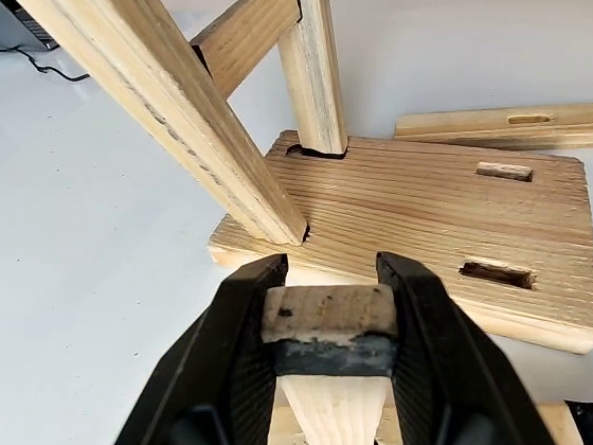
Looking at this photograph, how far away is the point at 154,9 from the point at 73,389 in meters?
0.199

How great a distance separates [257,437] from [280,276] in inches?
1.53

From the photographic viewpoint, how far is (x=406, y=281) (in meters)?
0.073

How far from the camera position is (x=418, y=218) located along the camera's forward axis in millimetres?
190

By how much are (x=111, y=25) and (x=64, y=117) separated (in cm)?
38.1

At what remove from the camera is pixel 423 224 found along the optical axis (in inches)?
7.37

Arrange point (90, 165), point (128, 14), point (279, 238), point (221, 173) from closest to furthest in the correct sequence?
point (128, 14)
point (221, 173)
point (279, 238)
point (90, 165)

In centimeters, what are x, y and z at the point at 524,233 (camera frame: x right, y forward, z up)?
(12.7, 17.0, -0.6)

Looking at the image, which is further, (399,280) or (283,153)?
(283,153)

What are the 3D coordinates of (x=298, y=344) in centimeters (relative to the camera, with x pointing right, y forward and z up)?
(0.0, 6.7, -2.6)

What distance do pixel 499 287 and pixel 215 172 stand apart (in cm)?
14.9

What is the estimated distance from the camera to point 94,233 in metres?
0.269

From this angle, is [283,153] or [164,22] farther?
[283,153]

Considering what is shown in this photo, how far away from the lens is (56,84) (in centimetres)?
46.7

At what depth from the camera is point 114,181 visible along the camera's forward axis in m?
0.310

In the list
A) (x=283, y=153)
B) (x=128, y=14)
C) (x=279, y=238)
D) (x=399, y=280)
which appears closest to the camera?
(x=399, y=280)

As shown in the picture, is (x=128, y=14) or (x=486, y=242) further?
(x=486, y=242)

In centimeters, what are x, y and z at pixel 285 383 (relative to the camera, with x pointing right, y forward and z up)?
(-0.3, 7.7, -3.9)

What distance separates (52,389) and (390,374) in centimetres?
21.0

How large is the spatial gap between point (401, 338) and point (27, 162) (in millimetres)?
420

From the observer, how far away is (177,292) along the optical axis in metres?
0.219

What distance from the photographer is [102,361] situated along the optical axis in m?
0.196

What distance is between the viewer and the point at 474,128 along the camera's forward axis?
0.241 m
